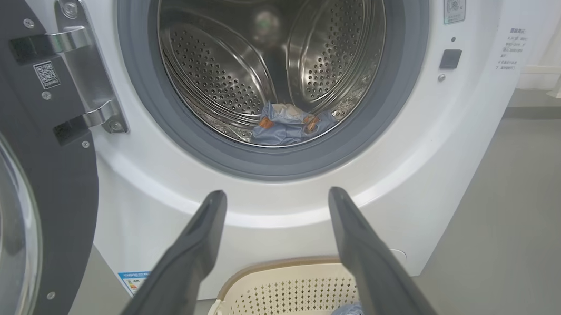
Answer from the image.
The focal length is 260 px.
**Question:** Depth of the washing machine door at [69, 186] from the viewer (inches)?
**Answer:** 9.7 inches.

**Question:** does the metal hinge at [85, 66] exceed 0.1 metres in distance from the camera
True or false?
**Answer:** True.

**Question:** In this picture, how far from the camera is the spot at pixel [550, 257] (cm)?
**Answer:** 59.0 centimetres.

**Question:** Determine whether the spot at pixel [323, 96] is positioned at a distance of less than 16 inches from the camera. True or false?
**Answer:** False.

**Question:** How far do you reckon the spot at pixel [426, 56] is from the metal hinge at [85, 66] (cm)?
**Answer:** 37.8 centimetres.

